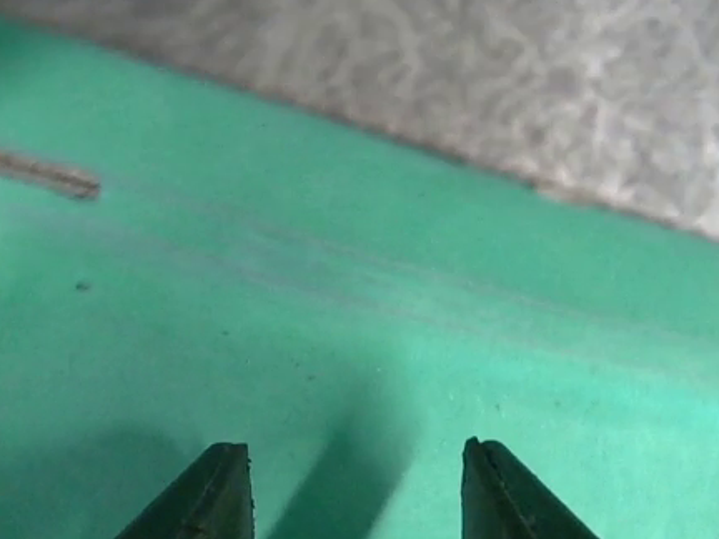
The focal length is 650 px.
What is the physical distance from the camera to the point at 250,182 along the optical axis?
0.11 metres

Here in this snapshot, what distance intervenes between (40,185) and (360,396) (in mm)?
61

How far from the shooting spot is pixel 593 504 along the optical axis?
4.70 inches

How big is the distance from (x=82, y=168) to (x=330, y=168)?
4.1cm

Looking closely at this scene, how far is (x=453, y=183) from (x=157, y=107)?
0.174 ft

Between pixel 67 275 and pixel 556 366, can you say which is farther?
pixel 556 366

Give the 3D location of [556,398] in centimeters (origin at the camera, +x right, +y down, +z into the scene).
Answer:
(3.6, 2.3, 12.0)

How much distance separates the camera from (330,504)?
10.6 cm

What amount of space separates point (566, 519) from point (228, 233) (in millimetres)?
66

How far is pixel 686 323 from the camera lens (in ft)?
0.42

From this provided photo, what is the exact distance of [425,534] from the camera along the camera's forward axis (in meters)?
0.11

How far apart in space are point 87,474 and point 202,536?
1.33 inches

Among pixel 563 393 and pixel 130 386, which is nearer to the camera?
pixel 130 386

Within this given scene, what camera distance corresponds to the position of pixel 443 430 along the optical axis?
0.371 ft

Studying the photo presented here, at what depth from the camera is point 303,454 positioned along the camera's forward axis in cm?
10.6

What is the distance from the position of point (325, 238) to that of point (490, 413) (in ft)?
0.14

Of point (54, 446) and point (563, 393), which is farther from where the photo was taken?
point (563, 393)

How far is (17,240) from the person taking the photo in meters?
0.10

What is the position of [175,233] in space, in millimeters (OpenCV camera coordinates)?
(-30, -6, 104)

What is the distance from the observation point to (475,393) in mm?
116

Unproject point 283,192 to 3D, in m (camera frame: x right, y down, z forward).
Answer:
(-0.013, -0.013, 0.110)
